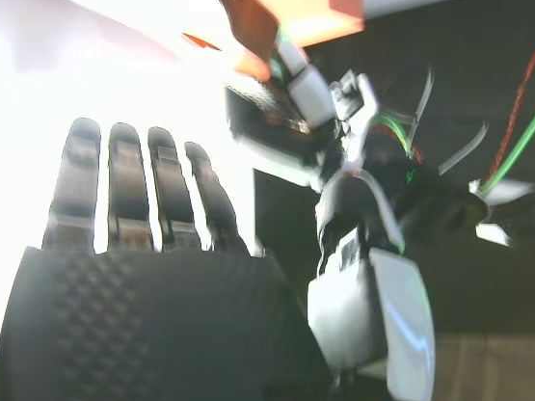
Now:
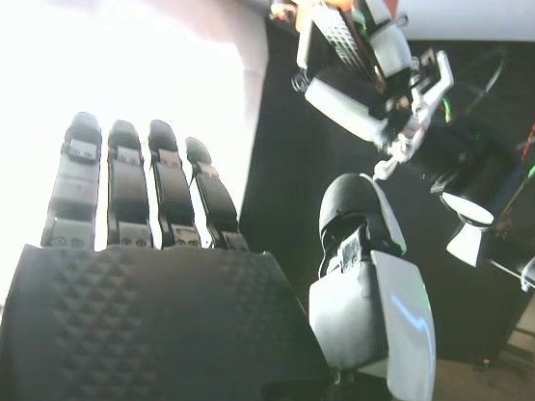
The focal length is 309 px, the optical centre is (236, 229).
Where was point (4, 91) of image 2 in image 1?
out of view
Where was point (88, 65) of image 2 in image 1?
[66, 124]
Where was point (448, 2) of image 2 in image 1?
out of view
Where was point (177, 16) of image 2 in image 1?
[145, 53]
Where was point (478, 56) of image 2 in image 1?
[475, 9]
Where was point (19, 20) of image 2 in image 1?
out of view
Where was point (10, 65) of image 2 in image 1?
out of view
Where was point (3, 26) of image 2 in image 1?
out of view
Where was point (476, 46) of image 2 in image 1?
out of view
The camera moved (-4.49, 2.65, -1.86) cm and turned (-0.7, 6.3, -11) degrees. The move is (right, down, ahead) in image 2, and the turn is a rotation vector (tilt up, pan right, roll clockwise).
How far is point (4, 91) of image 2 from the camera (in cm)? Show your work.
In image 1: out of view, so can't triangulate
Estimated depth: about 35.7 cm
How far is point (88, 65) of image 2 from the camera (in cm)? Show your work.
In image 1: (66, 124)
Lens distortion: too large to triangulate
Estimated depth: about 40.9 cm
